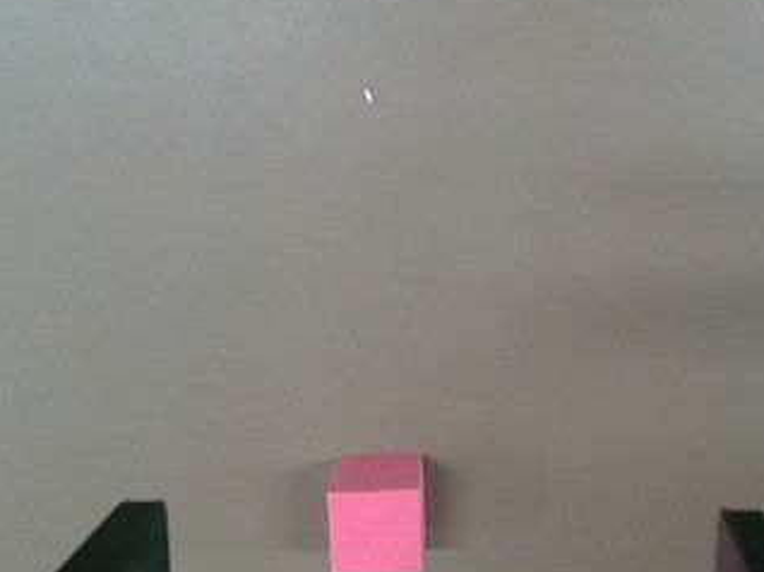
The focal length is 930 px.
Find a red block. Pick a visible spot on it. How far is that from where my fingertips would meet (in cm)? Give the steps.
Where the fingertips would meet: pixel (443, 557), depth ≈ 16.4 cm
Red block: pixel (375, 513), depth ≈ 60.9 cm
Ahead = object depth - fingertip depth = 60.9 - 16.4 = 44.5 cm
Right of the fingertips ≈ -7.2 cm
Down from the fingertips ≈ 14.0 cm
Distance = √(ahead² + right² + down²) = √(44.5² + (-7.2)² + 14.0²) = 47.2 cm
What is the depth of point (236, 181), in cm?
62.3
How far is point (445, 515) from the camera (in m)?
0.670
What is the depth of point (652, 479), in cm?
67.7
